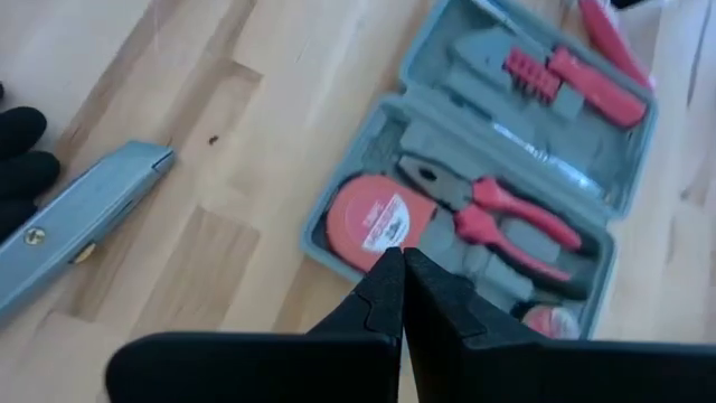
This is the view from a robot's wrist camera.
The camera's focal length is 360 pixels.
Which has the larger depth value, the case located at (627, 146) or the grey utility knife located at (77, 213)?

the case

